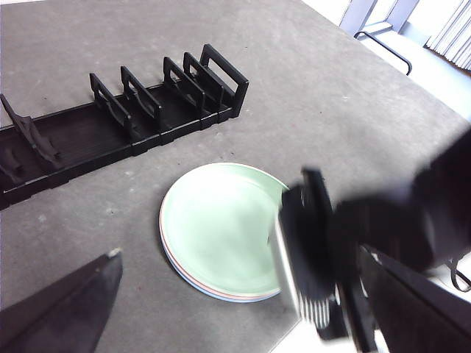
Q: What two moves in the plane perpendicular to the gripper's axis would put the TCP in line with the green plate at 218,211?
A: The gripper should go 0.034 m to the left and 0.142 m down.
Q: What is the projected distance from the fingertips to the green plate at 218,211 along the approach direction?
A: About 0.323 m.
